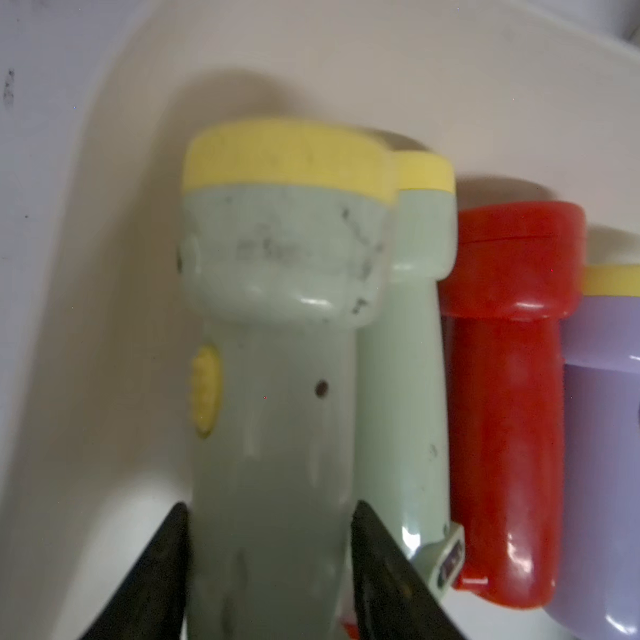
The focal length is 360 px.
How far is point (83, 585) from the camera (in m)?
0.12
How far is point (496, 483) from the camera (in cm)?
11.6
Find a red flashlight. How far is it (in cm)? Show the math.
Position in the image: (511, 288)
Endpoints: (484, 598), (516, 203)
Span in the image = sqrt((516 - 484)^2 + (598 - 203)^2) = 396 px
Actual span ≈ 11.8 cm
Distance = focal length * actual span / span in the image = 360 * 11.8 / 396 = 10.7 cm
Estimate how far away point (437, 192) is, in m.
0.10
